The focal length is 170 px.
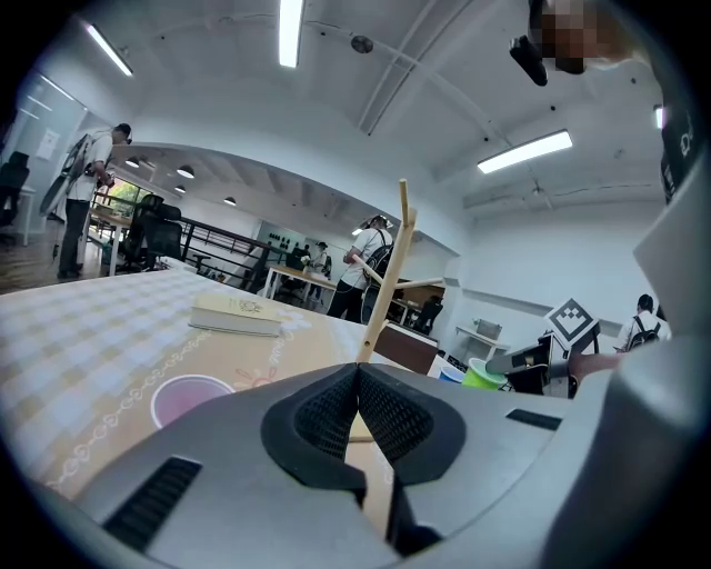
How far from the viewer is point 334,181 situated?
2588mm

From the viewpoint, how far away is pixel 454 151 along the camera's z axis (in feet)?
7.57

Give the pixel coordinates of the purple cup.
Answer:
[189, 393]

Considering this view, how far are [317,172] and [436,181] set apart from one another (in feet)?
8.07

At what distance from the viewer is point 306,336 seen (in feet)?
1.57

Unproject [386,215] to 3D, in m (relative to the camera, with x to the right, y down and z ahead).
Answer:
(0.579, -1.269, 3.008)

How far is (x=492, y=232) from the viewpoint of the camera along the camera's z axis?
3.06m

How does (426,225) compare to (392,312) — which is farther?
(392,312)

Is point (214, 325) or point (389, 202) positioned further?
point (389, 202)

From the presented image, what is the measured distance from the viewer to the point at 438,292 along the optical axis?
4118 mm

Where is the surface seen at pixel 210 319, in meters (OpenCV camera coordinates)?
(-0.316, 0.081, 0.298)

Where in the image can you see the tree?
[386, 277]

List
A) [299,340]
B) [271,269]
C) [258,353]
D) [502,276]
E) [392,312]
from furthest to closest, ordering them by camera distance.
[392,312], [502,276], [271,269], [299,340], [258,353]

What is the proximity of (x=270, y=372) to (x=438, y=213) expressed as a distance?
152.92 inches

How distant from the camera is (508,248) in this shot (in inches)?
105.08

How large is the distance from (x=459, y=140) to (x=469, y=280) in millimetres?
2807

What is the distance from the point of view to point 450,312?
3622 mm

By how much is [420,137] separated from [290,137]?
2.26 metres

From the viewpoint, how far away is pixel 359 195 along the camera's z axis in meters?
2.73
